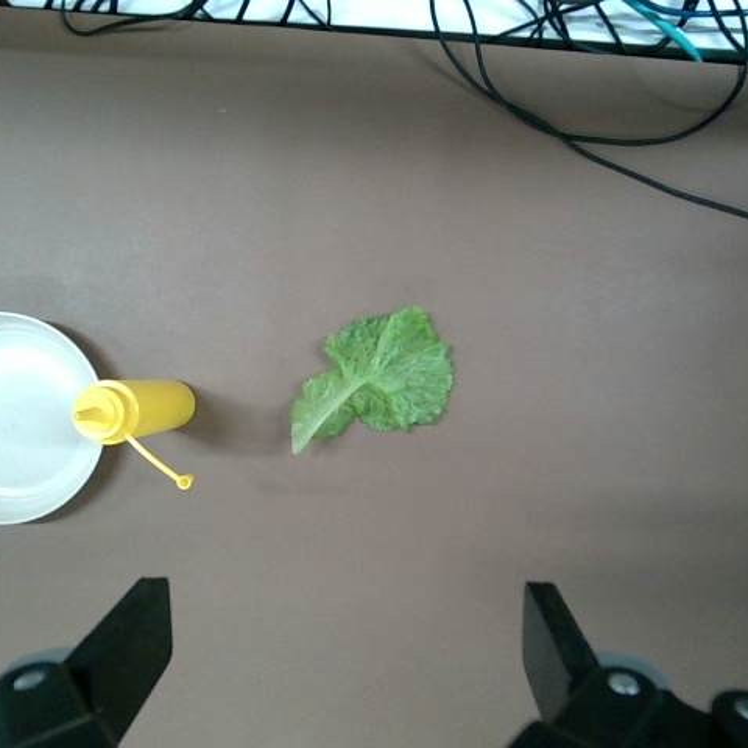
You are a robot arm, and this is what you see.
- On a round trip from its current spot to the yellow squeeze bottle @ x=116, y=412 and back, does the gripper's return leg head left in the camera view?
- No.
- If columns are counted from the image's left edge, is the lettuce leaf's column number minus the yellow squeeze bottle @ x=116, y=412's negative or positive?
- Positive.
